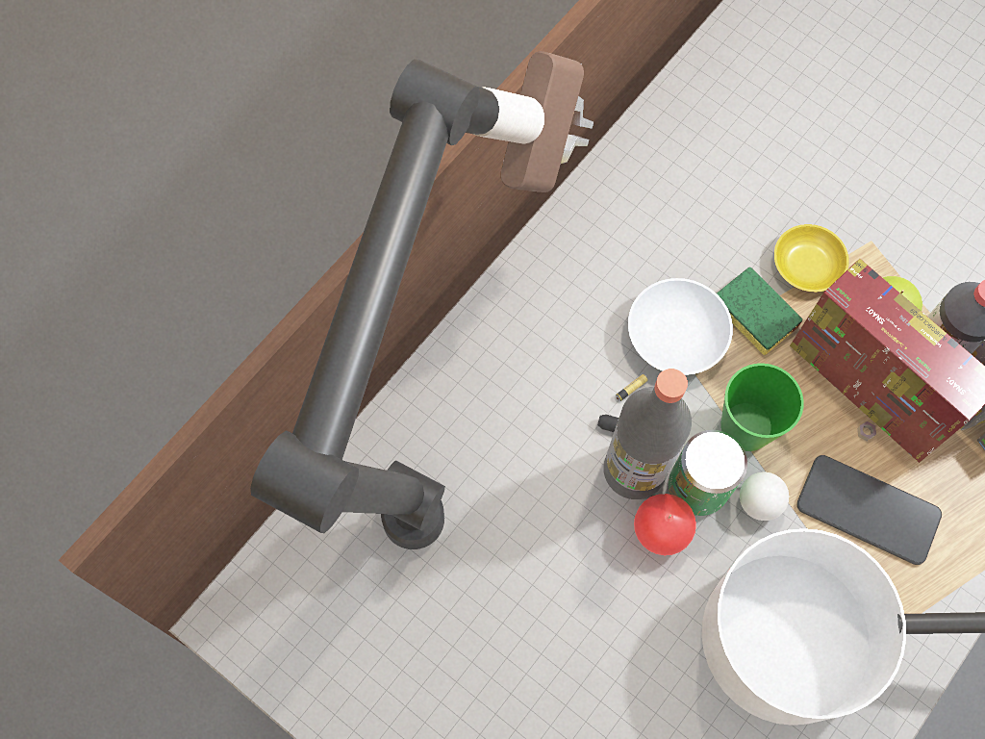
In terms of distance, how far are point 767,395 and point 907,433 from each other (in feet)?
0.556

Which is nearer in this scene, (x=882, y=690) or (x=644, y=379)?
(x=882, y=690)

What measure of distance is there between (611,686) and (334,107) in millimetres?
1568

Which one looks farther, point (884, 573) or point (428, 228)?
point (428, 228)

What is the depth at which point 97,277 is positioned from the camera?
2.429 m

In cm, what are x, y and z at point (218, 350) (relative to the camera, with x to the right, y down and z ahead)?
(-53.0, -3.6, 237.7)

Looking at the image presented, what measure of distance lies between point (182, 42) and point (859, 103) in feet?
5.077

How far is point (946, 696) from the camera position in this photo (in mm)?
2163

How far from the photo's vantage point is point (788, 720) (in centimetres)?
132.0

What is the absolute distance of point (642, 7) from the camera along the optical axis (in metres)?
1.598

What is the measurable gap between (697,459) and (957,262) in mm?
489

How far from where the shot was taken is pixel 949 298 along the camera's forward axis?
1.427 metres

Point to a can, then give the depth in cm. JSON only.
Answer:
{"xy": [708, 471], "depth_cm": 136.3}

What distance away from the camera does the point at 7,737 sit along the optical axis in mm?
2118

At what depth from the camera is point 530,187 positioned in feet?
4.032

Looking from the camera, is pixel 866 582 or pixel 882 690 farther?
pixel 866 582

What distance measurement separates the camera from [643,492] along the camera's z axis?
1.432 meters

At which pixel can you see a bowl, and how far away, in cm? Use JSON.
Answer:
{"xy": [680, 326], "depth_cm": 153.9}

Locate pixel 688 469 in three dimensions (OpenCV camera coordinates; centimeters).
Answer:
(21.8, 11.1, 136.3)
